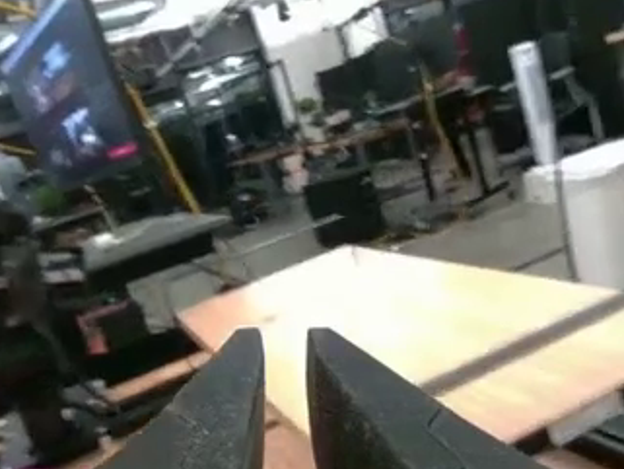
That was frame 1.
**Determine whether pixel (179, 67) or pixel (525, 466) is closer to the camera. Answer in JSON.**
{"estimate": "pixel (525, 466)"}

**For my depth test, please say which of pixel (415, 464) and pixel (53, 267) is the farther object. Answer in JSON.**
{"estimate": "pixel (53, 267)"}

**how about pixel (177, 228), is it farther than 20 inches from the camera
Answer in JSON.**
{"estimate": true}

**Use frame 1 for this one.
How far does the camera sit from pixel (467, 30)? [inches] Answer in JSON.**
{"estimate_in": 163.9}

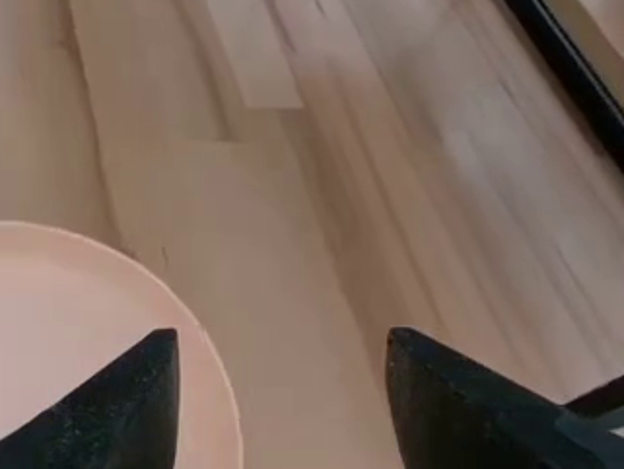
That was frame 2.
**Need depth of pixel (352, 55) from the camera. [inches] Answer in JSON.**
{"estimate_in": 18.0}

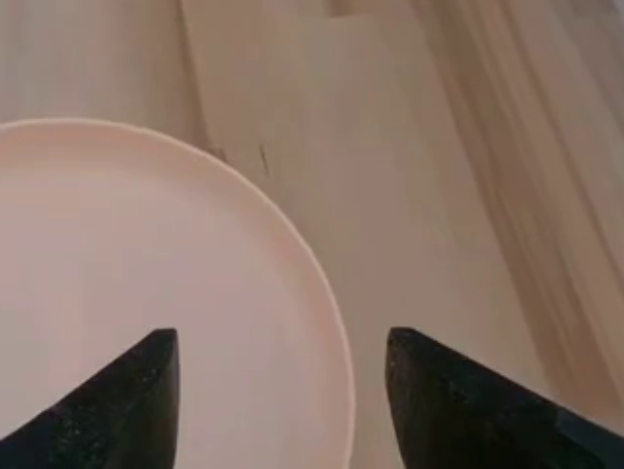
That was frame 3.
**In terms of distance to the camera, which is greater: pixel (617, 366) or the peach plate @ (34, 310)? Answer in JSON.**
{"estimate": "pixel (617, 366)"}

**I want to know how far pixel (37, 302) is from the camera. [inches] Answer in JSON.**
{"estimate_in": 8.3}

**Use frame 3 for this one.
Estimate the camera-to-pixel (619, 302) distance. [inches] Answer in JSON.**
{"estimate_in": 11.0}

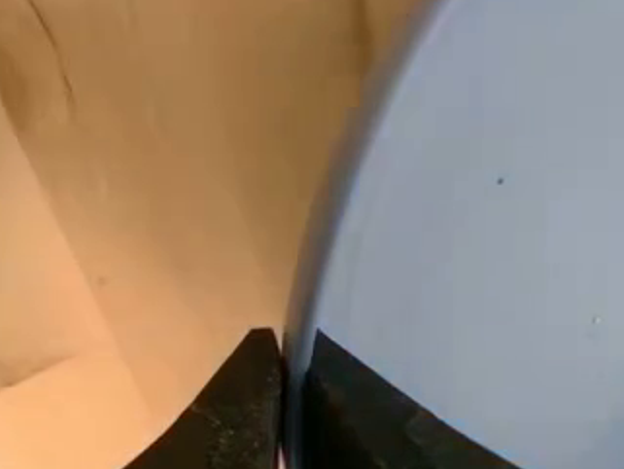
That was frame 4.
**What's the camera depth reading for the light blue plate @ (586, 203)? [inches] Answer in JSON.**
{"estimate_in": 5.5}

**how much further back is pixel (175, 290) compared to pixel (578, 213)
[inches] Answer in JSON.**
{"estimate_in": 1.1}

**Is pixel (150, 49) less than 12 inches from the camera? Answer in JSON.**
{"estimate": true}

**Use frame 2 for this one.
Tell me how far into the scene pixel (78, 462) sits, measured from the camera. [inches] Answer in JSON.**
{"estimate_in": 2.3}

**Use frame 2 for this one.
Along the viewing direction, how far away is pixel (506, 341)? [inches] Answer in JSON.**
{"estimate_in": 14.3}

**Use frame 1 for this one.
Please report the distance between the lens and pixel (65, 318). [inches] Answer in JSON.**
{"estimate_in": 22.3}

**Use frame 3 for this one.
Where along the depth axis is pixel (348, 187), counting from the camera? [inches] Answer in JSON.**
{"estimate_in": 10.5}

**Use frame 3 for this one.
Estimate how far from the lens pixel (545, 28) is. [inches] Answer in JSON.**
{"estimate_in": 13.2}

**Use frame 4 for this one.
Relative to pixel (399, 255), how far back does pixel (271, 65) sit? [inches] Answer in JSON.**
{"estimate_in": 1.5}

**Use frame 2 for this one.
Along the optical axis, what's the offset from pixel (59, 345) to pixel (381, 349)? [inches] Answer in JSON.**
{"estimate_in": 2.7}

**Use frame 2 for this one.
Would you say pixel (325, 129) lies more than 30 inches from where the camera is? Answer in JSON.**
{"estimate": false}

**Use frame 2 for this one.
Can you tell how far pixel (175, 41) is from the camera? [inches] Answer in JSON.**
{"estimate_in": 15.5}

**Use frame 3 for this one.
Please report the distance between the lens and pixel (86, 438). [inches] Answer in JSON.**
{"estimate_in": 2.5}

